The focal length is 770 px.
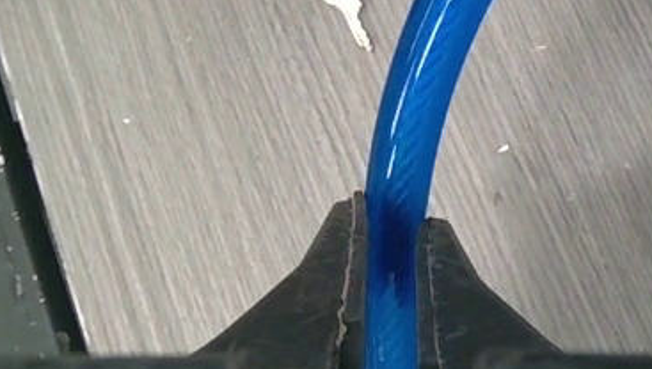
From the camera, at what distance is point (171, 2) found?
0.928ft

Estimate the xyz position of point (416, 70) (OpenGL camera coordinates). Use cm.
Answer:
(1.6, 2.0, -13.4)

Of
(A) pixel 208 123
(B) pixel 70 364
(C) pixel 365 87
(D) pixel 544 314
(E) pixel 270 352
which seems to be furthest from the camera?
(A) pixel 208 123

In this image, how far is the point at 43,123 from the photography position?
1.013 ft

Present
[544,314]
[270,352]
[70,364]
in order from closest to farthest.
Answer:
[70,364] < [270,352] < [544,314]

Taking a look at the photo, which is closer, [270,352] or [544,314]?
[270,352]

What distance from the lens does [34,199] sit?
314 millimetres

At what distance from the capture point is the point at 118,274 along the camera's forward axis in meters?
0.293

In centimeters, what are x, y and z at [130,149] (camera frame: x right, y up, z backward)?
(-7.1, 1.3, -29.1)

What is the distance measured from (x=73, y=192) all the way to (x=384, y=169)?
19.4 centimetres

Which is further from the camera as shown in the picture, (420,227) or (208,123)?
(208,123)

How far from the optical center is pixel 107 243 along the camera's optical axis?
295mm

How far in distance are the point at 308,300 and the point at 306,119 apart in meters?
0.165

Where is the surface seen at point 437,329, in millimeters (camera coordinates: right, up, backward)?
(13, -16, -87)

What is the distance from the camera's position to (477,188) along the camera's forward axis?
0.234 m

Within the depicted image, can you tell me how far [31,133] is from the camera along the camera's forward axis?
1.021 feet

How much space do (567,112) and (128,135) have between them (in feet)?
0.523

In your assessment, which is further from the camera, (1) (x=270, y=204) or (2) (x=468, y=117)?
(1) (x=270, y=204)

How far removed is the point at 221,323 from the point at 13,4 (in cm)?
15.4

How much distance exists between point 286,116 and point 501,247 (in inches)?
3.34

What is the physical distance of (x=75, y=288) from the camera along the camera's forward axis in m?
0.302

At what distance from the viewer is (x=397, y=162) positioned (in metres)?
0.138
